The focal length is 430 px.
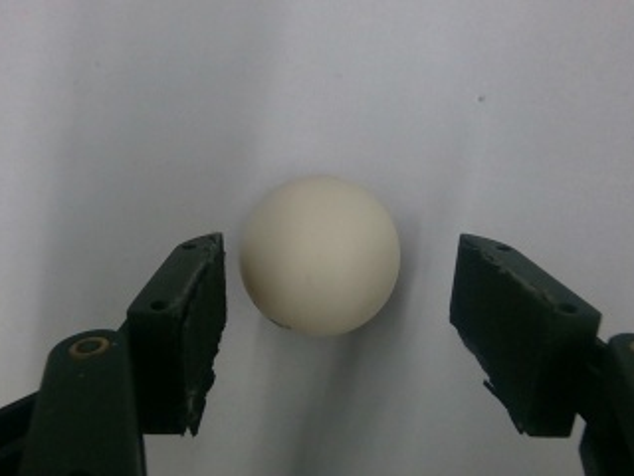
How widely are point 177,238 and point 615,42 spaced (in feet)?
0.468

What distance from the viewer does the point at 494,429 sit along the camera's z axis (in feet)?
0.446

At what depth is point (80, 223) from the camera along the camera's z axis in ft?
0.465

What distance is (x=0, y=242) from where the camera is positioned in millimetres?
145

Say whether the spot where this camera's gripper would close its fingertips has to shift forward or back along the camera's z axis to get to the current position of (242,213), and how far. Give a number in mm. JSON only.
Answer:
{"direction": "forward", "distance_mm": 23}

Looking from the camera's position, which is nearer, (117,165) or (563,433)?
(563,433)

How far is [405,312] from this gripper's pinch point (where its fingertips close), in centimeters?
3.4

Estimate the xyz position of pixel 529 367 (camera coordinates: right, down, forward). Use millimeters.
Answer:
(36, 22, 73)

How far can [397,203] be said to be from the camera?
13.3 cm

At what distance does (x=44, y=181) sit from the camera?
0.465 ft

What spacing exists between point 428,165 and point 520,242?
36 millimetres

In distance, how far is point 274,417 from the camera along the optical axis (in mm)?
141

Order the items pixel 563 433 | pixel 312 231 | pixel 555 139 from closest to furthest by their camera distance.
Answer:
pixel 563 433 < pixel 312 231 < pixel 555 139

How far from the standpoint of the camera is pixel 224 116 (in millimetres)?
135

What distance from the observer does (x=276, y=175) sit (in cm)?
13.5

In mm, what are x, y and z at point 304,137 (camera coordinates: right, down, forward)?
(-4, -31, 133)

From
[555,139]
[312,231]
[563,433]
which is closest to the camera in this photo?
[563,433]

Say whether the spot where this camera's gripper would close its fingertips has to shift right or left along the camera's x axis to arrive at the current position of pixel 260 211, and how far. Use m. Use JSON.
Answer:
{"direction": "left", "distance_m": 0.020}

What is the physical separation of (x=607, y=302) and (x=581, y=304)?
75mm

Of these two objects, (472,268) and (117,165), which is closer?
(472,268)

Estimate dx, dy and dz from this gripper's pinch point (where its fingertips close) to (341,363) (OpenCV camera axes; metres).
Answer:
(0.002, 0.033, 0.024)

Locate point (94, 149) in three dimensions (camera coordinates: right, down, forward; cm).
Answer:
(-7.4, -2.9, 13.9)

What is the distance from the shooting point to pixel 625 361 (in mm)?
63

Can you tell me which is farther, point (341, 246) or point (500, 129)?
point (500, 129)

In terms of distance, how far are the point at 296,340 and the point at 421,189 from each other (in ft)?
0.202

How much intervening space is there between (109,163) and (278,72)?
6.3cm

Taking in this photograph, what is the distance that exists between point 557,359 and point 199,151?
0.112m
